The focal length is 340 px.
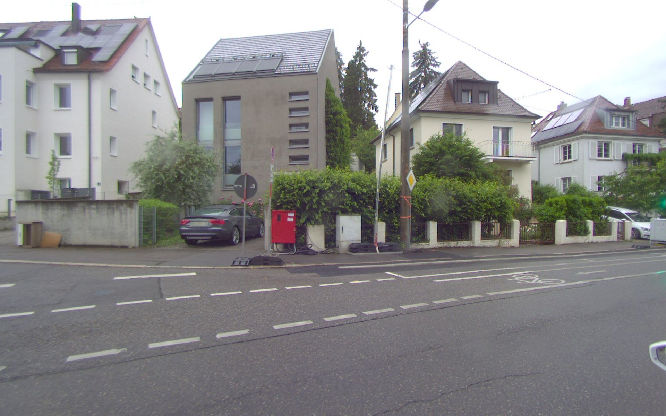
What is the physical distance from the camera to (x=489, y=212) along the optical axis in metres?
15.2

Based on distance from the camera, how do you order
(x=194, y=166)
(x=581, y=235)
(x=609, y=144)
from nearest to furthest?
(x=194, y=166)
(x=581, y=235)
(x=609, y=144)

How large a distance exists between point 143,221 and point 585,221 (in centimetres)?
2086

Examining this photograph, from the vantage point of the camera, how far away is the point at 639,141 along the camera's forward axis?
107 feet

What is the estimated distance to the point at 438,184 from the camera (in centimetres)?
1369

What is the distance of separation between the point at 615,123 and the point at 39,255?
42.4 meters

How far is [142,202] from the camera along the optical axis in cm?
1216

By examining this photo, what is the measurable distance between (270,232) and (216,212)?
2471mm

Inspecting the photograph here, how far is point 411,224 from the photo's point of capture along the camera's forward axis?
13.2m

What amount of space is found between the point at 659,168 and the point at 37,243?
33.1 metres

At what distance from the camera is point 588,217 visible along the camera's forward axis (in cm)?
1811

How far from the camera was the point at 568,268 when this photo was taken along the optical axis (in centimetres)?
914

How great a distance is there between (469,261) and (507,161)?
696 inches

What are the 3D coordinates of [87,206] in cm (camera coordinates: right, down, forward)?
(-824, -14, 1134)

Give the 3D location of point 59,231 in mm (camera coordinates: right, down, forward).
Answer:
(-9227, 666, 11428)

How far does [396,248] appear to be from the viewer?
1139 centimetres

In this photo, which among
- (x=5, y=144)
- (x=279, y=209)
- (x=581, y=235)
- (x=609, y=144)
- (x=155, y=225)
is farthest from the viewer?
(x=609, y=144)

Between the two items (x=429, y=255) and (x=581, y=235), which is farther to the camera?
(x=581, y=235)

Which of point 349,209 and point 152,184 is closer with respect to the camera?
point 349,209

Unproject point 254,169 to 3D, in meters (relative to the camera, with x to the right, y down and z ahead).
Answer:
(-4.39, -2.14, 18.54)

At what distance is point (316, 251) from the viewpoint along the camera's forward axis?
10.9 meters

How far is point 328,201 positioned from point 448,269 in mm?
4556
